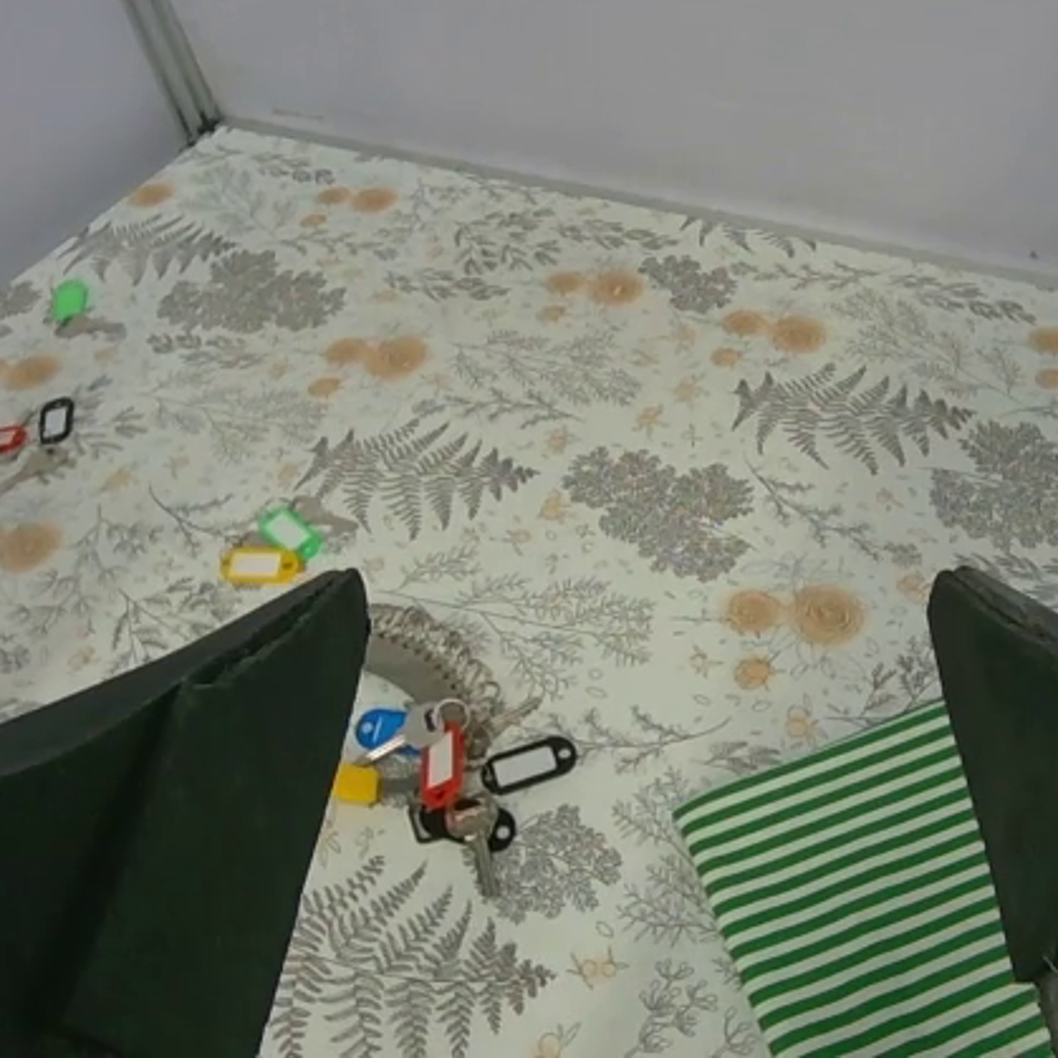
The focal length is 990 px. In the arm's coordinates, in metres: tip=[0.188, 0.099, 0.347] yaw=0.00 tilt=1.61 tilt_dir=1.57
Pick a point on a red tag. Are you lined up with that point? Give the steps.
Red tag: at (448, 756)
Where the gripper would land if lowered vertically: below the picture
Gap right in the picture ≈ -0.129 m
Gap up in the picture ≈ 0.135 m
Picture right, in the arm's axes = (cos(yaw), sin(yaw)) = (cos(0.00), sin(0.00)) = (1.000, 0.000)
Picture up, in the arm's axes = (-sin(yaw), cos(yaw)) = (0.000, 1.000)
Move = gap right × picture right + gap up × picture up = -0.129 × (1.000, 0.000) + 0.135 × (0.000, 1.000) = (-0.129, 0.135) m
New position = tip + move = (0.188, 0.099) + (-0.129, 0.135) = (0.059, 0.234) m
Distance to move = √((-0.129)² + 0.135²) = 0.187 m
Lined up (within 0.02 m)? 0.187 ≥ 0.02, so no
